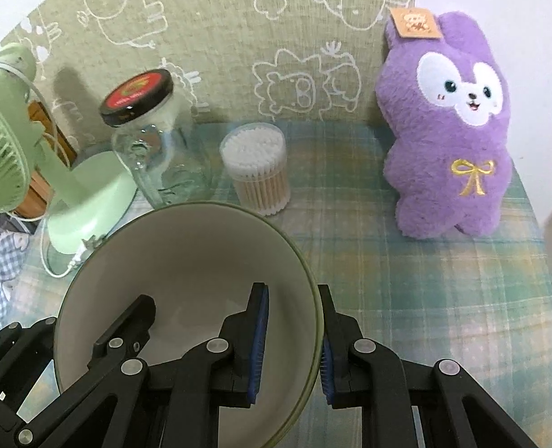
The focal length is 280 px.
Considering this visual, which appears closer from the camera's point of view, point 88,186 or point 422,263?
point 422,263

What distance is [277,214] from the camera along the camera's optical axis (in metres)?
0.276

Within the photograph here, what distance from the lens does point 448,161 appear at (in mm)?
187

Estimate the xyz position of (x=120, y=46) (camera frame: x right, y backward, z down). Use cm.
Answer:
(-19.8, -25.4, -22.1)

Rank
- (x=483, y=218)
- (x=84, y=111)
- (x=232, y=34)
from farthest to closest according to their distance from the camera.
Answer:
(x=84, y=111) > (x=232, y=34) > (x=483, y=218)

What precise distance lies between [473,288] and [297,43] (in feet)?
0.987

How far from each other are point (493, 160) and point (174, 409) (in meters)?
0.261

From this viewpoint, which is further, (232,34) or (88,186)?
(88,186)

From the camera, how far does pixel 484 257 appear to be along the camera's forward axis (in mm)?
214

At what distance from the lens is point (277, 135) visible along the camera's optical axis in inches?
9.18

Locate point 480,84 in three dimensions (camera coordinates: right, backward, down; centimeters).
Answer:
(16.9, -16.4, -11.8)

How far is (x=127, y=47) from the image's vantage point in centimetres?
25.7

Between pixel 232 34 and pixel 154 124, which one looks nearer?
pixel 154 124

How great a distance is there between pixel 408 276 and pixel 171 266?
190 millimetres

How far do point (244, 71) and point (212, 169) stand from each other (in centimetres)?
12.2

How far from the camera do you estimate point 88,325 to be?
0.373ft

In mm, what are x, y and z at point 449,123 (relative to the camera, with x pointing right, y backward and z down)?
(135, -176, -79)

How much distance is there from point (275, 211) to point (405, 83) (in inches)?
6.73

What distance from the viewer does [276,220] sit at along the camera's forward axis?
0.273 meters

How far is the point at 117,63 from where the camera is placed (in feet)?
0.903

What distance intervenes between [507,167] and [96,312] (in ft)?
1.077

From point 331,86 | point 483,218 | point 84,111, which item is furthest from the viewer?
point 84,111

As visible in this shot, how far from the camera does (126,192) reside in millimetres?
315
